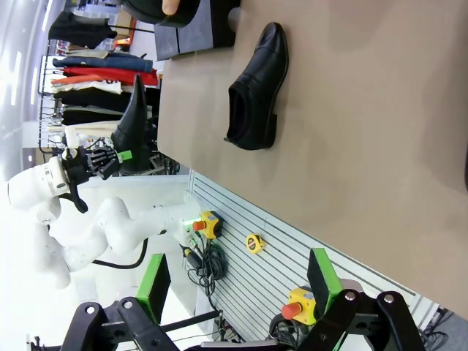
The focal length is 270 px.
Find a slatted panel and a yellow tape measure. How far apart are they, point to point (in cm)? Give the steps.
Slatted panel: at (292, 242), depth ≈ 70.0 cm
Yellow tape measure: at (254, 243), depth ≈ 80.2 cm
Offset in the image plane ≈ 10.2 cm
Depth offset = 80.2 - 70.0 = 10.2 cm
Straight-line distance = √(offset in the image plane² + depth offset²) = √(10.2² + 10.2²) = 14.4 cm
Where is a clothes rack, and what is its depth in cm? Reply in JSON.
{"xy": [96, 81], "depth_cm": 160.9}
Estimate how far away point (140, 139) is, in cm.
65.3
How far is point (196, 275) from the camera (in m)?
1.140
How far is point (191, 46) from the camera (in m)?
0.694
